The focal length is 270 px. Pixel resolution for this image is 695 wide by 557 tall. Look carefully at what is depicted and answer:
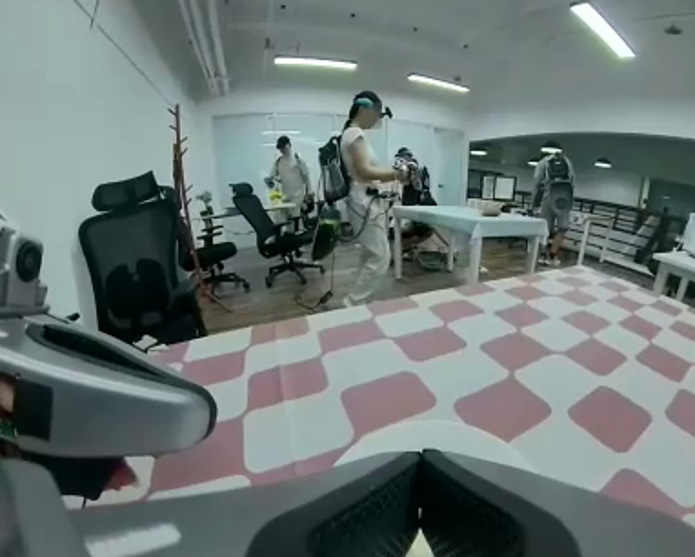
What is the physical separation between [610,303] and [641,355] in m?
0.201

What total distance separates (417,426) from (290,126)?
5361 millimetres

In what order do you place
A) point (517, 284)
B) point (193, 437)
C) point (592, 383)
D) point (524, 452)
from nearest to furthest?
point (193, 437) → point (524, 452) → point (592, 383) → point (517, 284)

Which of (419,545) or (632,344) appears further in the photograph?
(632,344)

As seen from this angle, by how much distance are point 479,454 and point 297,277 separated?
3172mm

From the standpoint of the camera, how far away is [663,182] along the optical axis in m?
2.464

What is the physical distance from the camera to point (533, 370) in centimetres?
24.5

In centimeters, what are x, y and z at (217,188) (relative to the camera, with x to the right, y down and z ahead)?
(-224.0, -154.0, 473.4)

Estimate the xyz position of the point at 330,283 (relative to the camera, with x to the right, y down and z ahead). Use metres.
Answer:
(-0.186, 0.046, 2.996)

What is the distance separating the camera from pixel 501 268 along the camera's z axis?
3017mm

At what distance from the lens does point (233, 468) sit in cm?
18.8

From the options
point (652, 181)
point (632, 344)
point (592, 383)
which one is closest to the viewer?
point (592, 383)

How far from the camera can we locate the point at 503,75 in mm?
4051

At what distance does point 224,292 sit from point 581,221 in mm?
4468

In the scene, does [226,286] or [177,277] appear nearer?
[177,277]

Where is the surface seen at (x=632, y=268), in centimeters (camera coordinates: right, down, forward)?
(403.5, -32.0, 268.1)

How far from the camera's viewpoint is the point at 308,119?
4689 mm

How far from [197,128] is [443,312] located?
5429 mm

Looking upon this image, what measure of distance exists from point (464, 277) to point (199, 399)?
3012 millimetres

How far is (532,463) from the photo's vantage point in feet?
0.475

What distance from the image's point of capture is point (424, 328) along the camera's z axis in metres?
0.367

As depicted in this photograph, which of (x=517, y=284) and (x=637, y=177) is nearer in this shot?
(x=517, y=284)

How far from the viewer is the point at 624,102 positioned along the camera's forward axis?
2344 millimetres
